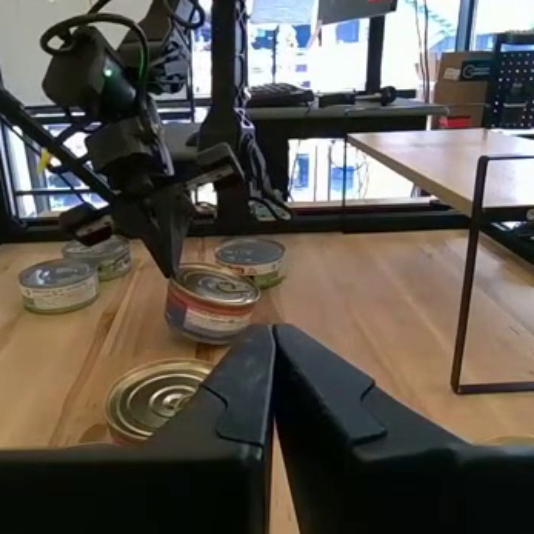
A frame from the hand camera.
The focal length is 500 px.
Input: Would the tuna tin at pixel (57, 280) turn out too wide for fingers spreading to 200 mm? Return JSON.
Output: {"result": false}
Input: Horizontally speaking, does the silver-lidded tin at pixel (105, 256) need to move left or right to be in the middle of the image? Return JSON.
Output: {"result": "right"}
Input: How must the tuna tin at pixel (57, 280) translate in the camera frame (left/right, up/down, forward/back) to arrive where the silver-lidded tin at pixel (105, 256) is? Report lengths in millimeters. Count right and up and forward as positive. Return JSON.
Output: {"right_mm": 33, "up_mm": 27, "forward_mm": 76}
